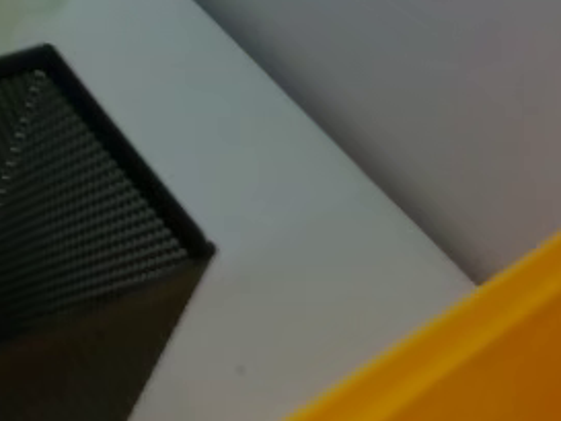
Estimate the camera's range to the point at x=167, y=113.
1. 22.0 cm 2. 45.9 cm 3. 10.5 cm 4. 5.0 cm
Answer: 2
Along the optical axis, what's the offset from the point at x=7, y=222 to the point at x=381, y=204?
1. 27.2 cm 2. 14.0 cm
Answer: 2
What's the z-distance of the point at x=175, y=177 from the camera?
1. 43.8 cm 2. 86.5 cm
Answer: 1
